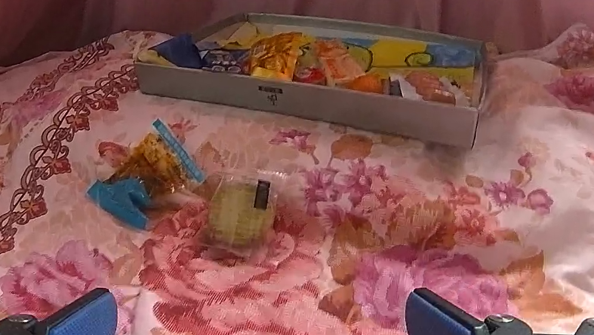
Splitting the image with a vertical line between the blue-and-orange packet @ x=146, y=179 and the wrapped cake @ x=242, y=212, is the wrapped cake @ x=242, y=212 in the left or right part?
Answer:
right
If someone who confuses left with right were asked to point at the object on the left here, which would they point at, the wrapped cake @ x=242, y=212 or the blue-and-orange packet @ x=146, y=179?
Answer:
the wrapped cake
